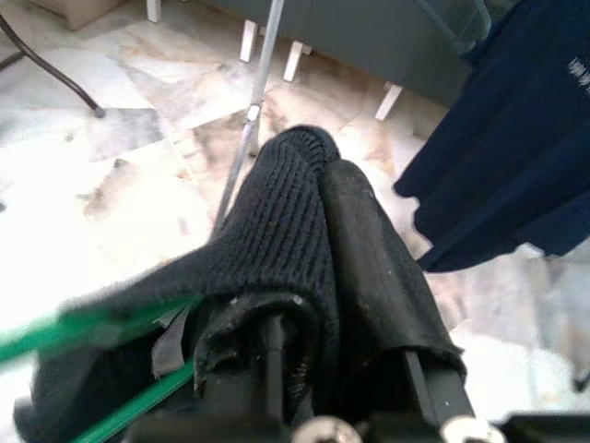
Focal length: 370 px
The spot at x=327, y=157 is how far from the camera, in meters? ~0.093 meters.
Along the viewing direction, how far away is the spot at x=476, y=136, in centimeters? ~77.7 centimeters.
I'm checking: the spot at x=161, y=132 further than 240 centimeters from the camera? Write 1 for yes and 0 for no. 0
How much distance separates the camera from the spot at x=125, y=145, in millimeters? ~1056 millimeters.
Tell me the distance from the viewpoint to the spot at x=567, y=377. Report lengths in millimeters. ~1002 millimeters.
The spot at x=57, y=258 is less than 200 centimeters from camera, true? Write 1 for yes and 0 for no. 1
